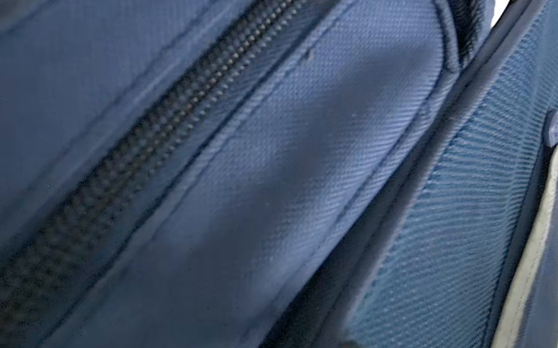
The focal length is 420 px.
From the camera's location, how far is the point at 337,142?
3.48 inches

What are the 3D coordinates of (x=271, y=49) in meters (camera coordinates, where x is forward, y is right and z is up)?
(0.076, -0.001, 0.021)

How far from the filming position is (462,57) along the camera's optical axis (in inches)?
4.56

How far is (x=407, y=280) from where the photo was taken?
110 millimetres

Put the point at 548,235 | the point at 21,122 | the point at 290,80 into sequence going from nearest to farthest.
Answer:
the point at 21,122 < the point at 290,80 < the point at 548,235

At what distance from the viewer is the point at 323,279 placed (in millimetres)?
97

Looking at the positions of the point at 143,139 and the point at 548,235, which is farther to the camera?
the point at 548,235

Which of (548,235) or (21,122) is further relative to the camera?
(548,235)

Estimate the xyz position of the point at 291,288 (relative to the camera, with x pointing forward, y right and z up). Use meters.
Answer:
(0.088, 0.003, -0.021)

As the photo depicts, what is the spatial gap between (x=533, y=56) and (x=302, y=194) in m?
0.121

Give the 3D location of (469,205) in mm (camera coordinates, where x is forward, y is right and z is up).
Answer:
(131, 60, -9)

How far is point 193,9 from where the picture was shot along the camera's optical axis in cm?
6.5

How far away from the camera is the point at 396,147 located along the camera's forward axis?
0.338 feet

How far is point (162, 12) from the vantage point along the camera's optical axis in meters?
0.063

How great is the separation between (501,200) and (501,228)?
1.2cm

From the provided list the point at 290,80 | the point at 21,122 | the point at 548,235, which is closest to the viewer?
the point at 21,122

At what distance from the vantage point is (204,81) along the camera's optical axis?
0.070 meters

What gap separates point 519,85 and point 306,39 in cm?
10.6

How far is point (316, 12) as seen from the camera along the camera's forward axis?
0.261 feet

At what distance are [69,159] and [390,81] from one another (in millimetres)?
68

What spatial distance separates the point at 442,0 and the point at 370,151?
0.043 meters

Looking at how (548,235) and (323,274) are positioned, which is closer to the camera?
(323,274)
